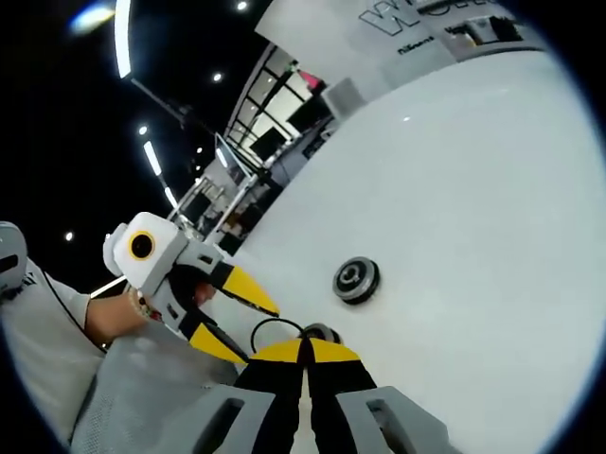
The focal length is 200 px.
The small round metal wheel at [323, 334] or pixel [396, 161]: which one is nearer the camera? The small round metal wheel at [323, 334].
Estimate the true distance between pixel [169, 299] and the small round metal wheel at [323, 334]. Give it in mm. 139 millimeters.
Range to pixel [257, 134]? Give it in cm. 429.6 centimeters.
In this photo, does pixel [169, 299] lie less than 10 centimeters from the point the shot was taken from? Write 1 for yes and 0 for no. 0
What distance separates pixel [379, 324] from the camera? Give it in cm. 13.7 centimeters.
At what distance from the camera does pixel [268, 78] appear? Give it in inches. 109.6 inches.
